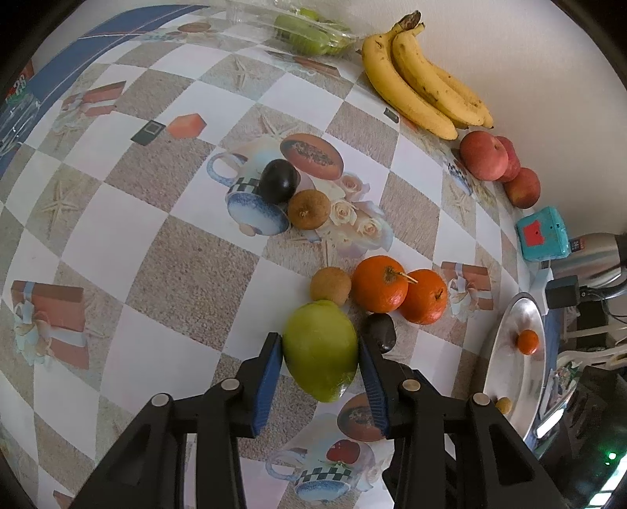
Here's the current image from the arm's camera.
(1) How wide is the item at (320, 351), for grasping purposes?
Solution: ~3.8 centimetres
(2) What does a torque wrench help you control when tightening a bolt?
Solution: How tight it gets
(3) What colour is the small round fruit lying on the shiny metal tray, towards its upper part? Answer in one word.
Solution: Orange
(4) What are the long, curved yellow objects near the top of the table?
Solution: Bananas
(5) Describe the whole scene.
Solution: A black two-fingered gripper reaches over a table with a checkered, printed cloth, with a yellow-green fruit between its fingers. Other fruit, including bananas, small orange citrus and reddish round fruit, is spread around the table. A shiny metal tray and some other items are at the right side.
